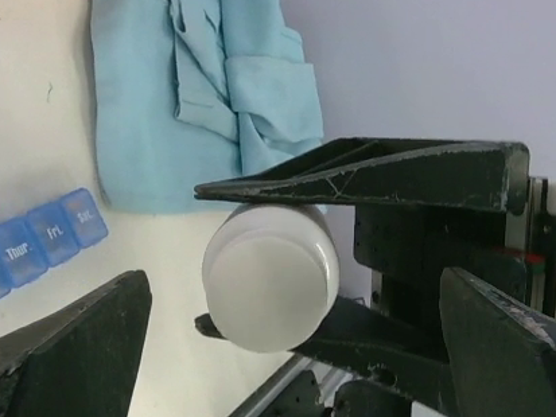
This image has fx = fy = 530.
Distance of the white cap at pixel (269, 275) from the lens? Measure in inches. A rough figure will do. Return JSON. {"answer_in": 7}
Distance of pixel (536, 269) from the lens? Measure in inches. A rough figure will do. Return JSON. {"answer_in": 7}
Distance of pixel (343, 71) from the lens? Measure in inches. A rough figure will do. Return JSON. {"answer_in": 28}
Distance of pixel (483, 347) from the lens? Measure in inches. A rough figure will do. Return JSON. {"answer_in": 4}
Distance of pixel (46, 374) from the lens? Measure in inches. A rough figure will do. Return JSON. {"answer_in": 4}
Distance of pixel (166, 85) from the lens? Measure in inches. A rough figure will do. Return JSON. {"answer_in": 20}
